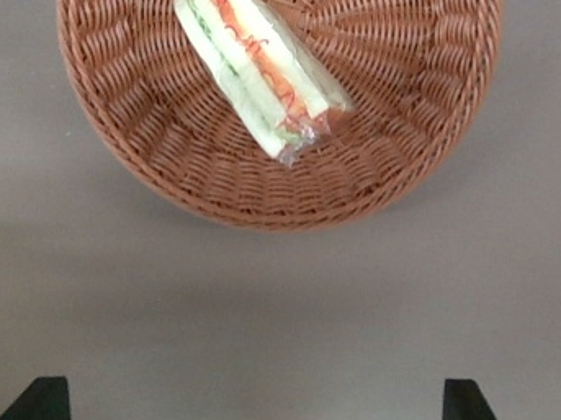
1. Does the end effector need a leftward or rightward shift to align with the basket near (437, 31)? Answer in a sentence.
For the basket, it's right.
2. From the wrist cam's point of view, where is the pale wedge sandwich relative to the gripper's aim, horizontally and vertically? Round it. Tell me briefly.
Roughly 2 cm to the left and 9 cm up.
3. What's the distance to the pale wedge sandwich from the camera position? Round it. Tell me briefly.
Looks like 38 cm.
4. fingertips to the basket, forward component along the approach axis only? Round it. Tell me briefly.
Looks like 32 cm.
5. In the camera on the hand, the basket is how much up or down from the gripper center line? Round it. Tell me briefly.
11 cm up in the tool frame.
